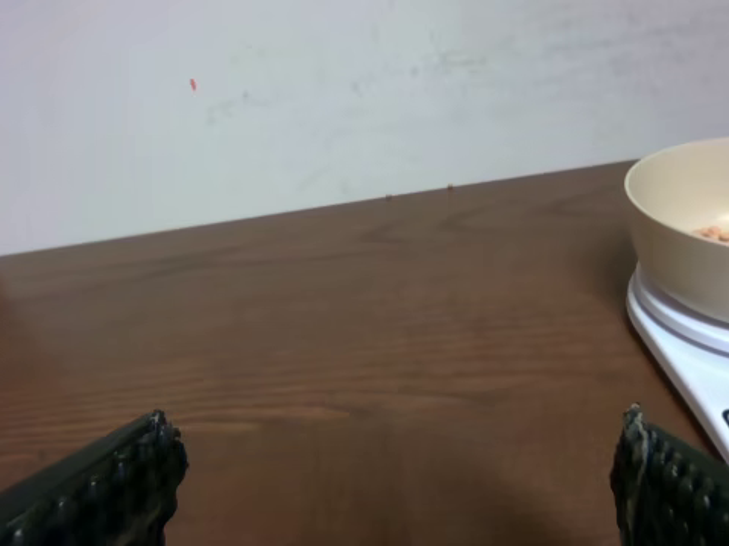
Depth-wise, which is further back, the spot at pixel (685,475) or the spot at pixel (176,167)?
The spot at pixel (176,167).
Estimate the real-world distance between the spot at pixel (298,275) and the spot at pixel (111,390).
0.186 metres.
Is the spot at pixel (298,275) farther from the camera than the spot at pixel (111,390)? Reply YES or NO.
YES.
the depth at the spot at pixel (67,59)?
0.544 metres.
